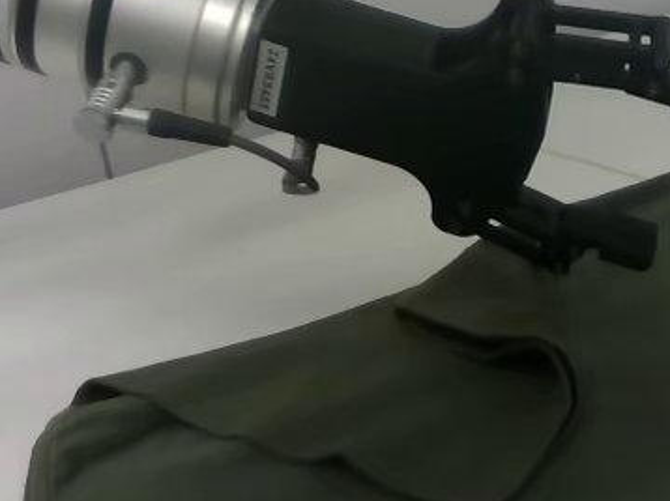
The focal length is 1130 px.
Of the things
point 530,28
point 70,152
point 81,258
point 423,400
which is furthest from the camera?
point 70,152

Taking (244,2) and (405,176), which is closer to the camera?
(244,2)

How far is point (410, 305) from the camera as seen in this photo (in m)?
0.502

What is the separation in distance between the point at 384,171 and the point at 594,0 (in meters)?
0.367

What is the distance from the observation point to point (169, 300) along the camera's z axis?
572mm

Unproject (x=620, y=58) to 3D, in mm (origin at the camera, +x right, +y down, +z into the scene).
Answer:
(97, -65, 379)

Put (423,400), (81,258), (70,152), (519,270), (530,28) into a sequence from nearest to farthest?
(530,28) → (423,400) → (519,270) → (81,258) → (70,152)

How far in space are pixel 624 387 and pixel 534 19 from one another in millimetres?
149

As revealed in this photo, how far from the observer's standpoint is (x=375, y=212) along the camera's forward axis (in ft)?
2.111

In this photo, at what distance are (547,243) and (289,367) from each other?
0.412 ft

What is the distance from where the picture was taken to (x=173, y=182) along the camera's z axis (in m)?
0.753

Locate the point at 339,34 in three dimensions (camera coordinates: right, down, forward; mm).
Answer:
(2, -74, 388)

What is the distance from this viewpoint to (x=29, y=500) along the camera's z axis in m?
0.415

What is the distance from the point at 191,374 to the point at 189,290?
11.2 centimetres

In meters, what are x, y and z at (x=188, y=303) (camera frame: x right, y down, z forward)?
(-0.072, 0.026, 0.566)

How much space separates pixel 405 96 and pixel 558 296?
15.9 cm

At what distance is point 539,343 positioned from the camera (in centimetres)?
44.6

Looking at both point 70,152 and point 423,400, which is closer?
point 423,400

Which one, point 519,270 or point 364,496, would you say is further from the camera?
point 519,270

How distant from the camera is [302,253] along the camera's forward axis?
603 millimetres

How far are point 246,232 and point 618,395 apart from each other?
0.279 meters

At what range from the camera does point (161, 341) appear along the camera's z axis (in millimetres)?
530

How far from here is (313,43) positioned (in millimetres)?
387
